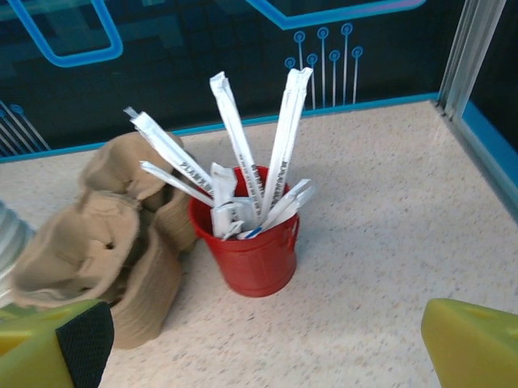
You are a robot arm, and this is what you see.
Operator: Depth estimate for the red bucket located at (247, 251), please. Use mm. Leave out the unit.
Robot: 283
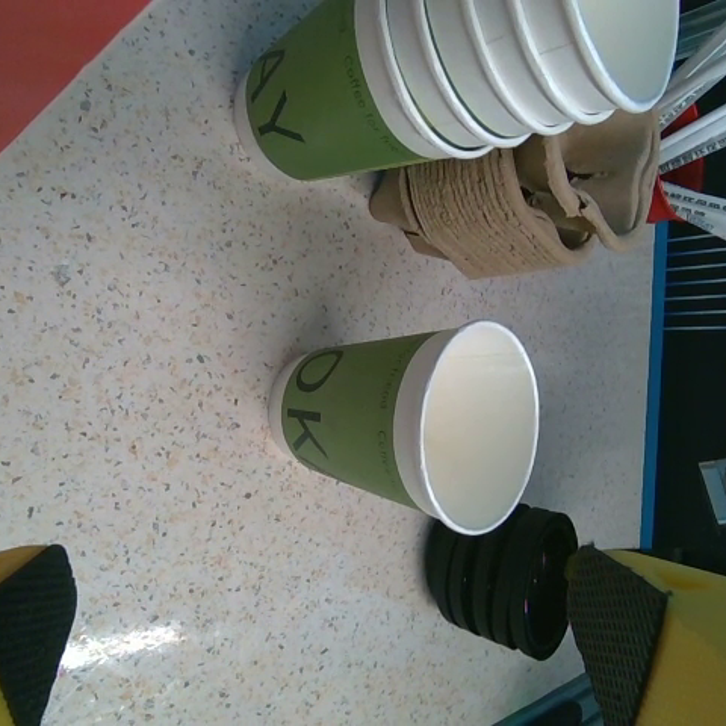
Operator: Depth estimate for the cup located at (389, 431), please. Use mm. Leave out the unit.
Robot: 229
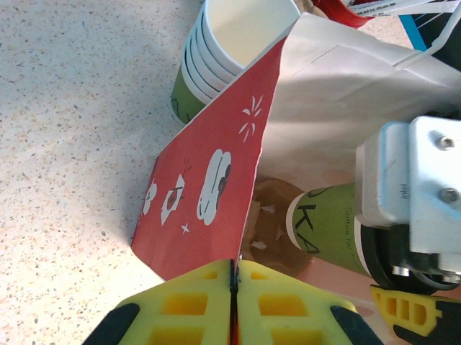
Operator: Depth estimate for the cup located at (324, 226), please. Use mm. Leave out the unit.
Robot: 215
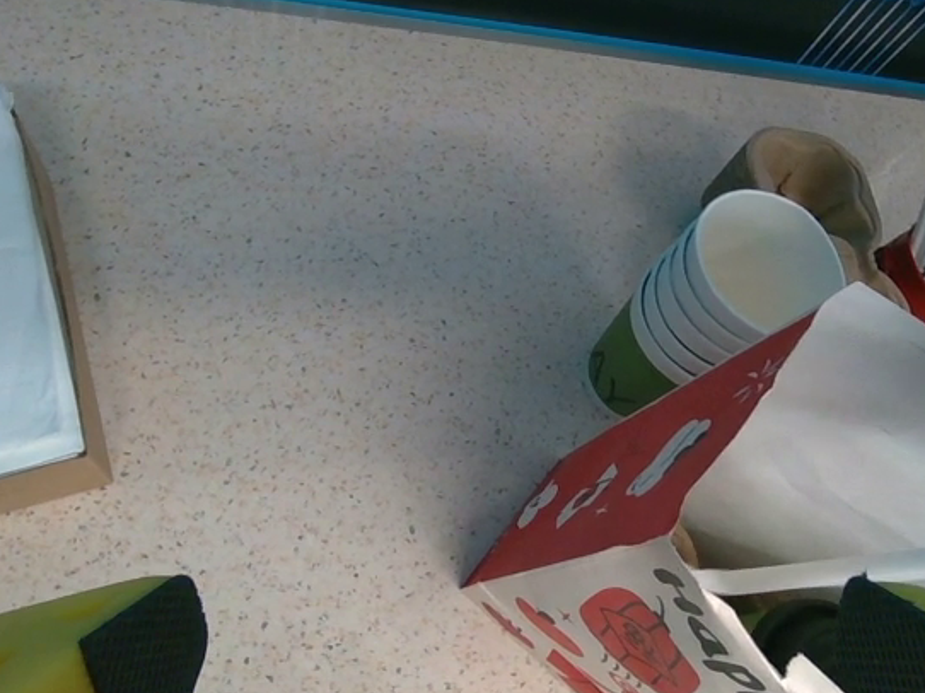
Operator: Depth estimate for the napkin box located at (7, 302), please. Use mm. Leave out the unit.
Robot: 324
